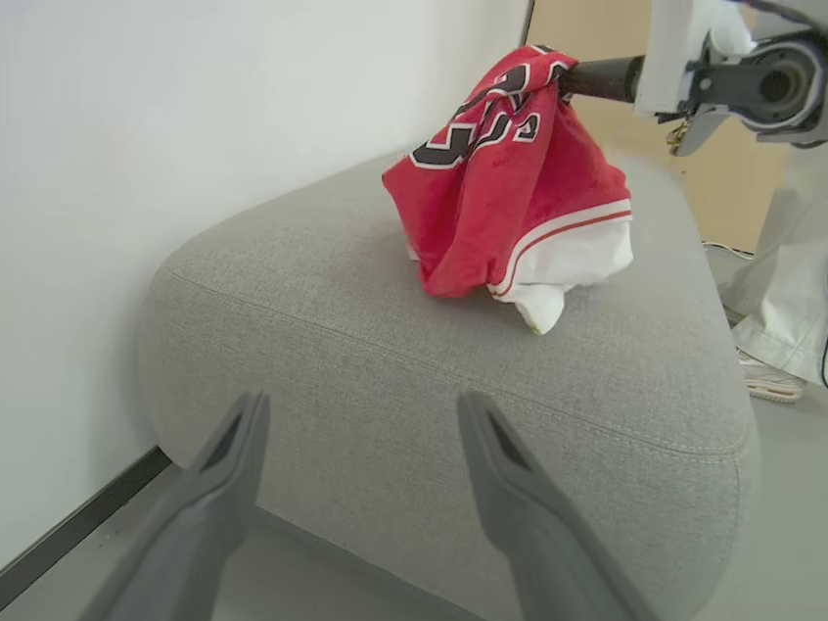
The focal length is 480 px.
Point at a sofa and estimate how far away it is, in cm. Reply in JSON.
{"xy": [434, 392], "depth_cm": 35.5}
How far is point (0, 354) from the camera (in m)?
0.408
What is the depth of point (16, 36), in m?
0.337
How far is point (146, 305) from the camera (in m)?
0.471
